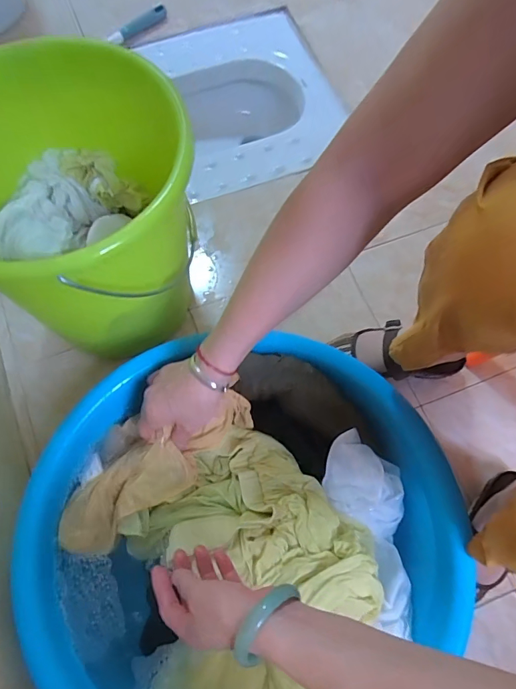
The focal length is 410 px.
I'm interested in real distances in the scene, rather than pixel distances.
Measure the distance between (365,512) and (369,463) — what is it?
59mm

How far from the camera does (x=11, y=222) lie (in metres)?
0.57

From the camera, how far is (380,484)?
473mm

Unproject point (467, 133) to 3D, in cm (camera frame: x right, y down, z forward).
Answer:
(13.0, -12.6, 27.9)

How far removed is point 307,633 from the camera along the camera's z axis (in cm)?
24.7

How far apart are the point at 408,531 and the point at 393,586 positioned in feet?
0.23

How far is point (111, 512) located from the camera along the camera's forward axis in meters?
0.45

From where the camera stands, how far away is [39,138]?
606mm

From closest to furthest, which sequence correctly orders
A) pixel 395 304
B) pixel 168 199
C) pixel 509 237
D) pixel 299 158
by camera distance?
pixel 509 237 < pixel 168 199 < pixel 395 304 < pixel 299 158

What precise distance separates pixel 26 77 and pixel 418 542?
0.73 meters

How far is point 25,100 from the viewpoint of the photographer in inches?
21.73

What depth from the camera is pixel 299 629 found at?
9.90 inches

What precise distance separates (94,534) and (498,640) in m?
0.59

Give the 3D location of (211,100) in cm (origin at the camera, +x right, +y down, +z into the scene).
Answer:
(-10.6, -52.7, 99.9)

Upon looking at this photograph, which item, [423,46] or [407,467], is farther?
[407,467]

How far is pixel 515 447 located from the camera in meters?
0.64

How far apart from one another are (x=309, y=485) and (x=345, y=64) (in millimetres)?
940

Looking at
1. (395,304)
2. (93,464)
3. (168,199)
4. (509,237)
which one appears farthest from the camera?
(395,304)

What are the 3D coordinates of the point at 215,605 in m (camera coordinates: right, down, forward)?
(-0.033, 0.201, 0.283)

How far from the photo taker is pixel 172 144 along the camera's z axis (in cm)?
71.8

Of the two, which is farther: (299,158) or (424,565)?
(299,158)

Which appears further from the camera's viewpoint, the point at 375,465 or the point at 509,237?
the point at 375,465

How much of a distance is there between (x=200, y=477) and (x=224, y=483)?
0.109ft
